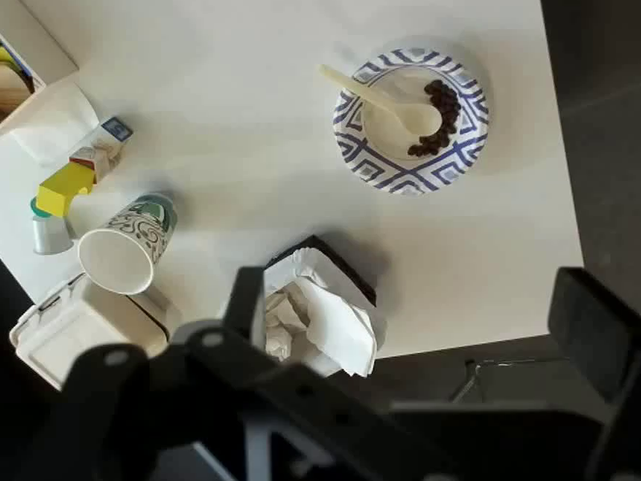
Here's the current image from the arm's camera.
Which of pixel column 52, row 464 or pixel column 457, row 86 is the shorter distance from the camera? Pixel column 52, row 464 is closer.
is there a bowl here Yes.
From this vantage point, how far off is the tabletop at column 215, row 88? It's about 57.9 cm away.
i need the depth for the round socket I can't tell, because I don't see any round socket.
